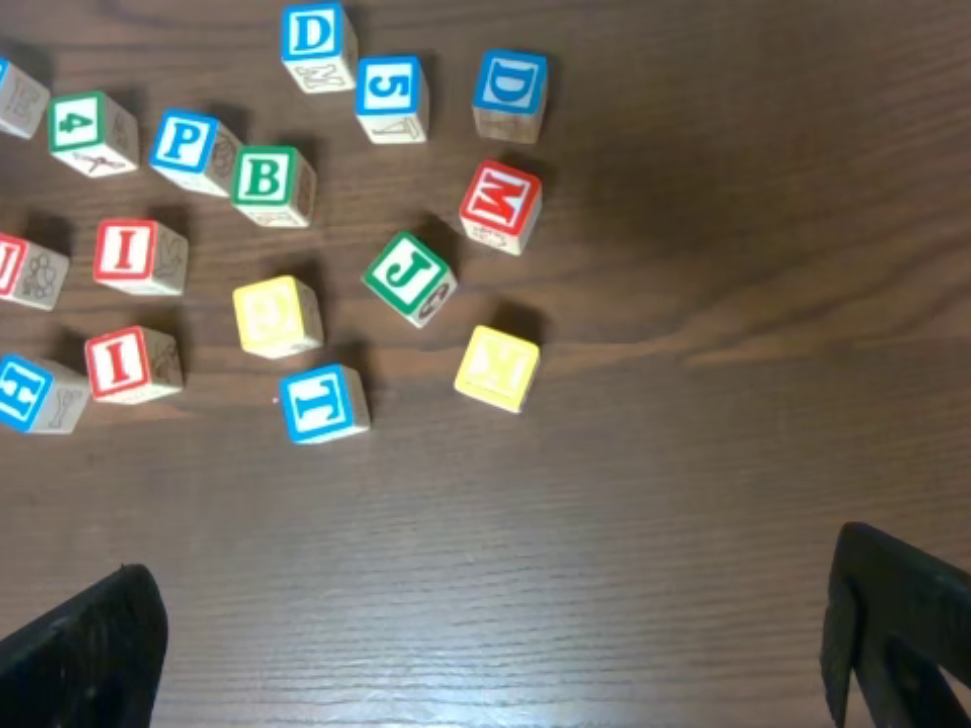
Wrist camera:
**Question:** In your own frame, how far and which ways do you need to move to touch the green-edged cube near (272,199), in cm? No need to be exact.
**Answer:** left: 10 cm, up: 1 cm, forward: 24 cm

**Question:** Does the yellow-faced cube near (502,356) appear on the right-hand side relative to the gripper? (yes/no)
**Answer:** yes

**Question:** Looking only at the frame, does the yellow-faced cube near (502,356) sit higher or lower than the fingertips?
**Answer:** higher

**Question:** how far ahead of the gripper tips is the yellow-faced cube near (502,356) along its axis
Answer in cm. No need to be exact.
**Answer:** around 19 cm

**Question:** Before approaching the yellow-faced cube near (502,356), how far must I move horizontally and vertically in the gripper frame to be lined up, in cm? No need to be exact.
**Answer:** right: 1 cm, down: 5 cm

